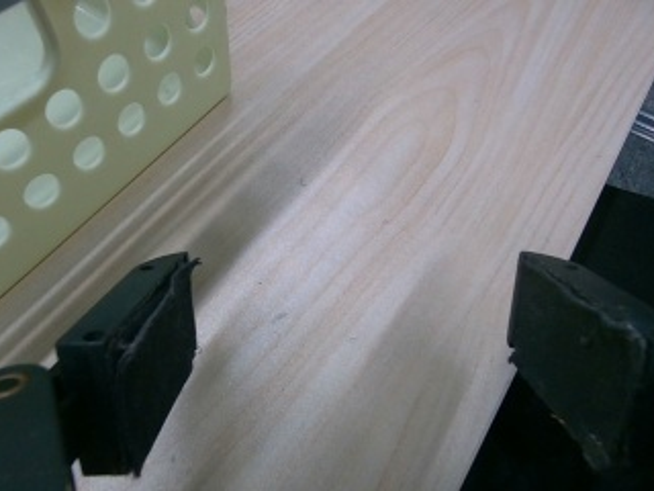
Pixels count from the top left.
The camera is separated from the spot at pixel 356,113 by 15.8 centimetres.
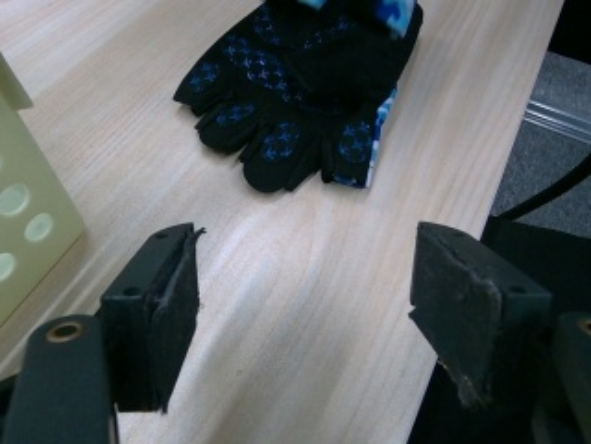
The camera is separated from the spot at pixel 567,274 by 26.6 centimetres.
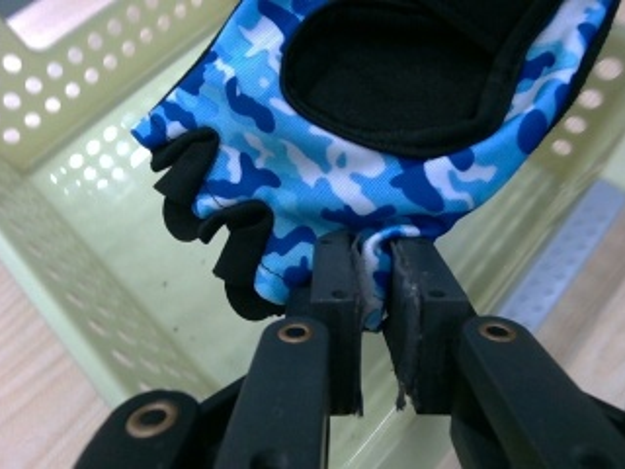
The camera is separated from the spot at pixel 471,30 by 9.1 centimetres.
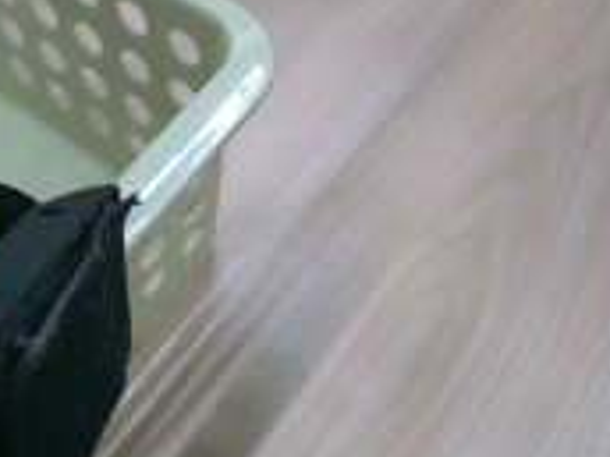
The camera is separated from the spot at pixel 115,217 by 9.5 centimetres.
